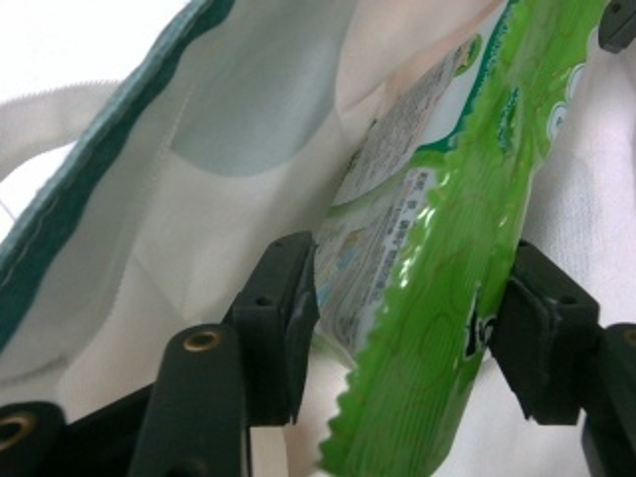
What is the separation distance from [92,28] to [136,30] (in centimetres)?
2.9

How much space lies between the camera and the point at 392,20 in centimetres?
18.3

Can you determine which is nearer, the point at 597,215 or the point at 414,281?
the point at 414,281

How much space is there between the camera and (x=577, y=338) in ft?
0.223

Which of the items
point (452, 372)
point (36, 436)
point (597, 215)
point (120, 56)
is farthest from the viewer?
point (120, 56)

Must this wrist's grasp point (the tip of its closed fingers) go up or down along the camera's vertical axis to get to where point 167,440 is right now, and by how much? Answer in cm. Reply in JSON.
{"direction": "down", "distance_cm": 1.7}

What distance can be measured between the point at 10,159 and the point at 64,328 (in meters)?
0.091

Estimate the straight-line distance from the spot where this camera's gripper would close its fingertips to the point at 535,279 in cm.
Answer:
4.0

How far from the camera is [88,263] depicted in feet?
0.284

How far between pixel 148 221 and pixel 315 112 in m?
0.077

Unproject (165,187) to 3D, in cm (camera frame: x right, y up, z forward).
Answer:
(-5.1, 1.7, 15.1)

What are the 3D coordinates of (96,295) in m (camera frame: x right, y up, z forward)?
(-0.046, -0.012, 0.094)

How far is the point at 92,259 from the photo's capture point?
3.43 inches

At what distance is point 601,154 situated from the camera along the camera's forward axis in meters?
0.155

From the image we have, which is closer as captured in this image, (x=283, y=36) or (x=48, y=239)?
(x=48, y=239)

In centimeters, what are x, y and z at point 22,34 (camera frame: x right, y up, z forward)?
(-18.0, 12.5, 28.1)

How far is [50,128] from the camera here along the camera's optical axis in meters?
0.163

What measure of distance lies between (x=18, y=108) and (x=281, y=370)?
0.137m

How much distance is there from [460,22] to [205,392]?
0.636 ft

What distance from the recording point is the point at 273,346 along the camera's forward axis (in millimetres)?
74

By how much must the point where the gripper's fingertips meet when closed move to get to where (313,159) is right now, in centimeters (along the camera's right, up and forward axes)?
(-2.2, 4.0, 6.8)

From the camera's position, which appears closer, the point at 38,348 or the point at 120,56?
the point at 38,348

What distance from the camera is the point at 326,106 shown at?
7.12 inches

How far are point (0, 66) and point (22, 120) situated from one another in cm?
16.7

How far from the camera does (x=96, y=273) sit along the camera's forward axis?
9.0 cm

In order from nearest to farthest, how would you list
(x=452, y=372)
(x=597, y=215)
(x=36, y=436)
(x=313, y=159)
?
(x=36, y=436) < (x=452, y=372) < (x=597, y=215) < (x=313, y=159)

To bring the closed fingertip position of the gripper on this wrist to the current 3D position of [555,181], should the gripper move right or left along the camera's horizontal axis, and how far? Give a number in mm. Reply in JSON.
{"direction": "right", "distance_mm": 71}
